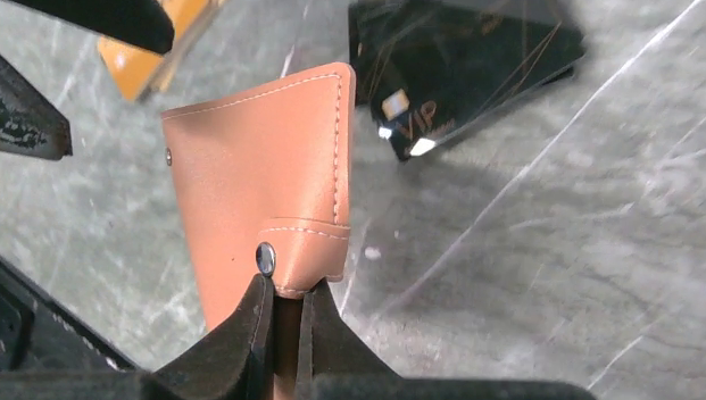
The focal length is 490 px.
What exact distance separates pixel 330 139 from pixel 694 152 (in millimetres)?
147

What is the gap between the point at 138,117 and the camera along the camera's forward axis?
31.7cm

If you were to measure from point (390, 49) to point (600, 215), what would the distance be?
0.381 ft

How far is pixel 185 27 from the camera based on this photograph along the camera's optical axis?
0.29 meters

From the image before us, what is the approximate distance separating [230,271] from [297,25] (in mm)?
162

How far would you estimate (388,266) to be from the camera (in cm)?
23.9

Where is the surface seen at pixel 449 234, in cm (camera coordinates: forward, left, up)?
(22.8, -4.3, -1.6)

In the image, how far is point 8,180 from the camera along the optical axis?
0.38 metres

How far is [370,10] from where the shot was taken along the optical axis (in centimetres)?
24.7

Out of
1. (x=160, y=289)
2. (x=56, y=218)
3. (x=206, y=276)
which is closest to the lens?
(x=206, y=276)

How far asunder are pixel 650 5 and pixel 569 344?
13.6 cm

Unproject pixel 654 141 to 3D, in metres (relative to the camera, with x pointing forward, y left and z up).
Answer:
(0.198, -0.114, 0.022)

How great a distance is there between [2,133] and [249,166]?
0.07 meters

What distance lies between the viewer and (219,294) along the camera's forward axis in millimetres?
164

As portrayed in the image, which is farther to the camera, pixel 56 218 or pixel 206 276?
pixel 56 218

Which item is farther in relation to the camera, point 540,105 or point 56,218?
point 56,218

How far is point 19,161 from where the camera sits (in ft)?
1.22

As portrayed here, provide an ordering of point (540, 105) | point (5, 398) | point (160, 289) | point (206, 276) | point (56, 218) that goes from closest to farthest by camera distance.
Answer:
point (5, 398), point (206, 276), point (540, 105), point (160, 289), point (56, 218)

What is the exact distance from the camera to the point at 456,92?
0.22 m

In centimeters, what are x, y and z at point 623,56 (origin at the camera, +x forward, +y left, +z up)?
(20.4, -10.5, 5.6)

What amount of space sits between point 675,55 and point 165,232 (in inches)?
10.69

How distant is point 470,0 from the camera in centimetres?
22.2

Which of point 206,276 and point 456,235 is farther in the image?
point 456,235
